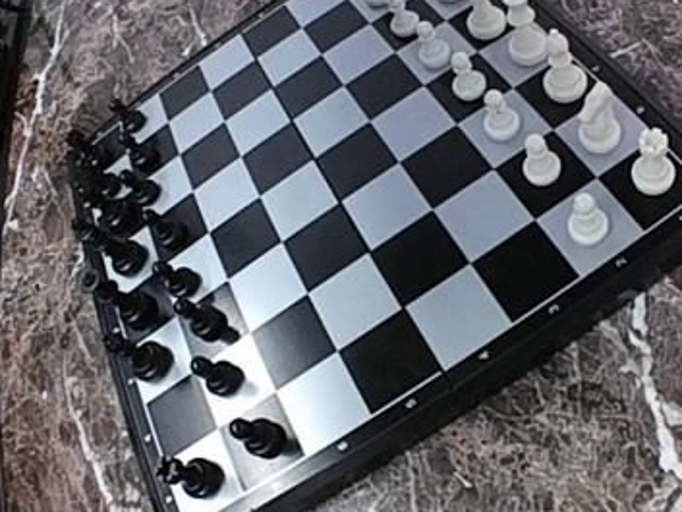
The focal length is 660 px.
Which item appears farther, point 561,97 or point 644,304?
point 561,97

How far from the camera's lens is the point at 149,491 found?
0.907ft

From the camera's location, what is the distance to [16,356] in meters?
0.376

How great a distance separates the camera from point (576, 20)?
12.42 inches

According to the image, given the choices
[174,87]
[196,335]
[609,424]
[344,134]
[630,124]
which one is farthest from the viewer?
[174,87]

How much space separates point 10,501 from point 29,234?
0.178 metres

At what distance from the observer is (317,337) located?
0.276m

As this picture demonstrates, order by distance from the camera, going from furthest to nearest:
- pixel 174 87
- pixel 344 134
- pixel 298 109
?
pixel 174 87
pixel 298 109
pixel 344 134

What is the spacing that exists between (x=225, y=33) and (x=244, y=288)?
187 mm

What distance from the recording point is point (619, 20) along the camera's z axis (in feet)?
1.000

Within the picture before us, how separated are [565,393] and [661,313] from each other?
0.050 meters

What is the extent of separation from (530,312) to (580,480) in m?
0.067

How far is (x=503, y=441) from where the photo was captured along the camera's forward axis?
0.242 meters

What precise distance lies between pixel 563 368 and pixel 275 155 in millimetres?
175

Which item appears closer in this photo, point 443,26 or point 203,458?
point 203,458

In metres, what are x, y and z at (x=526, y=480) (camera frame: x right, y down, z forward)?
(0.068, 0.084, 0.232)

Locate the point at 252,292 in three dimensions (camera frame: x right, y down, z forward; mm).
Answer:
(-40, 17, 300)

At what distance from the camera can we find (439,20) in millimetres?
329

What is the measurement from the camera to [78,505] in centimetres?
31.0

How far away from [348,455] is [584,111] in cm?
16.3

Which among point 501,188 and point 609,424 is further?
point 501,188

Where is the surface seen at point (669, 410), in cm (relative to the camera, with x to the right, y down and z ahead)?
(12.1, 5.8, 22.0)

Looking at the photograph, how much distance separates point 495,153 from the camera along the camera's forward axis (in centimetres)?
28.0
